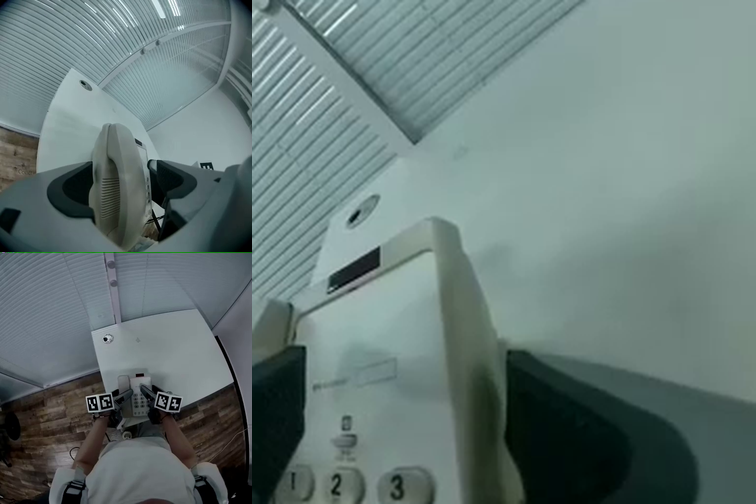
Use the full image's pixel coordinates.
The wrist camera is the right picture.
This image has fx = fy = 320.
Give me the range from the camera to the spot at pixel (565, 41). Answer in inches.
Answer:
~15.7 inches
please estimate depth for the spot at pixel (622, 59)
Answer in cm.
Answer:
~29.2 centimeters
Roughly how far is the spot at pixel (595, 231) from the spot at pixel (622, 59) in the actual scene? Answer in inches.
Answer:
~8.4 inches
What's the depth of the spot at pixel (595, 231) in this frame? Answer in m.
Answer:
~0.195 meters
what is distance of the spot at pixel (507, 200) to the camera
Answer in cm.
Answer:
~26.2 centimeters
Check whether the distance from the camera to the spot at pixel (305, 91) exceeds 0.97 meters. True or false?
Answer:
false
